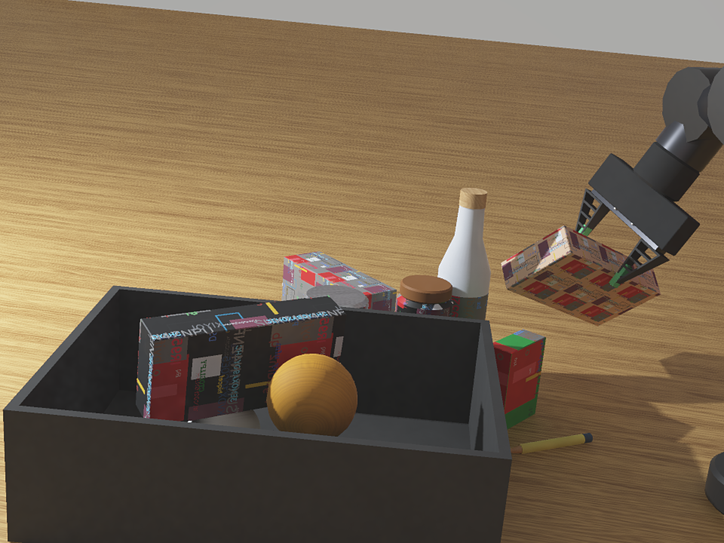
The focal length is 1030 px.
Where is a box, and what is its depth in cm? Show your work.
Location: (228, 355)
Edges: (137, 373), (340, 347)
Size in the image = √((340 − 137)² + (373 − 347)²) = 205 px
True size ≈ 18.9 cm
Depth = focal length × true size / size in the image = 1030 × 18.9 / 205 = 95.0 cm
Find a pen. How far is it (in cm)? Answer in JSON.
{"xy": [552, 443], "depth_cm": 106.6}
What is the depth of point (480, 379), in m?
1.01
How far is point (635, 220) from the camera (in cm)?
117.4
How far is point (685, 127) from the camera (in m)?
1.13
